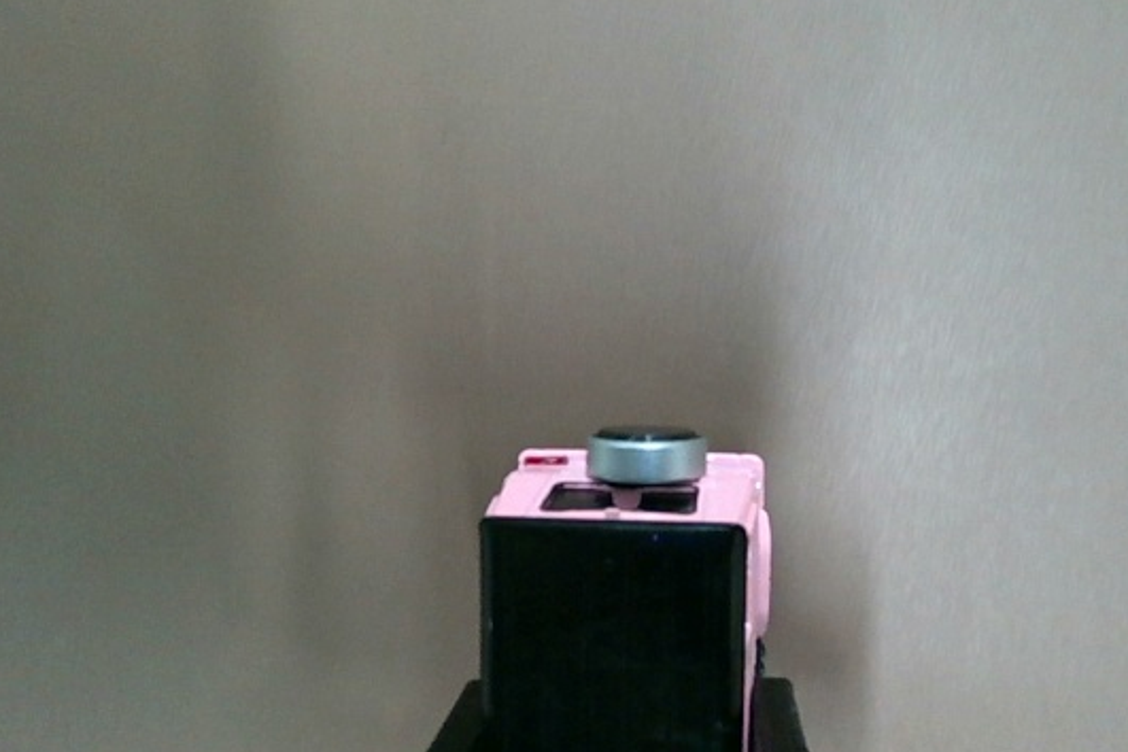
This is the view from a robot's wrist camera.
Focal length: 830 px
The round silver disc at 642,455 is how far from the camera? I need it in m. 0.132 m
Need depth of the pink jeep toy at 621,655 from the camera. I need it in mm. 120 mm
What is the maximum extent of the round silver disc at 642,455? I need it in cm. 1.9 cm
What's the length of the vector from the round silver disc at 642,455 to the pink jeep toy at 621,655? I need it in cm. 3.1 cm
